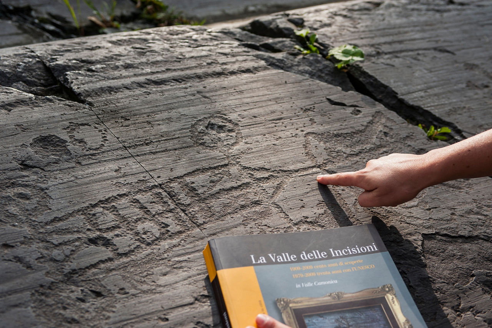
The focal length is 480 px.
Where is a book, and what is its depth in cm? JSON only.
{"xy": [309, 279], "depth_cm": 57.3}
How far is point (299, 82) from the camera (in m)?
0.881
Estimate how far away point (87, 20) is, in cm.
112.5
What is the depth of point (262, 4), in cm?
133.8
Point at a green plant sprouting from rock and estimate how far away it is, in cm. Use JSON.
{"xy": [336, 51], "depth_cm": 96.0}
